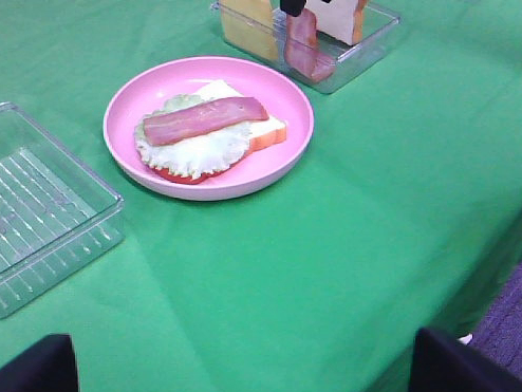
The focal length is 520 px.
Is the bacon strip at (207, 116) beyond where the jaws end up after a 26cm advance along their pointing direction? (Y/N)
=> Y
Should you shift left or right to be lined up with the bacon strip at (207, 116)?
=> left
